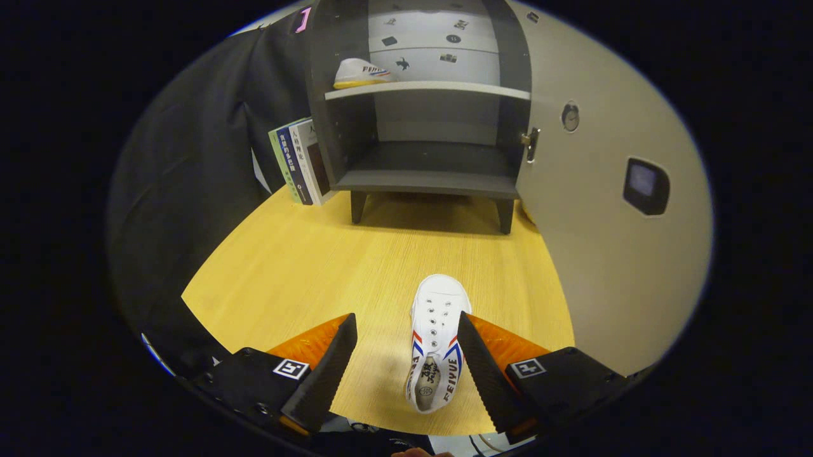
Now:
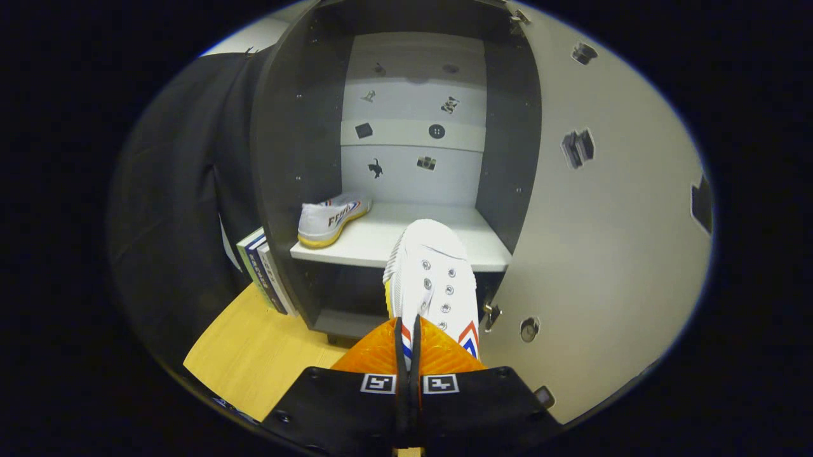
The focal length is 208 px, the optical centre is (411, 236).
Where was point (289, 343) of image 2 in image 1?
[310, 230]
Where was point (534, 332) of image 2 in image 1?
[576, 114]
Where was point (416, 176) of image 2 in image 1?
[441, 66]
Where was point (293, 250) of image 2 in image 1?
[328, 94]
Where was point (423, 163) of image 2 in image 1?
[446, 58]
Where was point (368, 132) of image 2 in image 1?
[393, 41]
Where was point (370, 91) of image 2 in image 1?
[391, 18]
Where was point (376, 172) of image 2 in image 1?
[403, 66]
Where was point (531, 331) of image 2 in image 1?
[573, 115]
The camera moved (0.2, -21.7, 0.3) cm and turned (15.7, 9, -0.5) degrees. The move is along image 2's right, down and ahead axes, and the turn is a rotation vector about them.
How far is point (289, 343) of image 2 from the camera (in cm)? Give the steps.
In image 1: (310, 230)
Lens distortion: too large to triangulate
Depth by eye ≈ 39.9 cm
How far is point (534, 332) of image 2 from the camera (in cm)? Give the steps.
In image 1: (576, 114)
Lens distortion: too large to triangulate
Depth by eye ≈ 17.6 cm
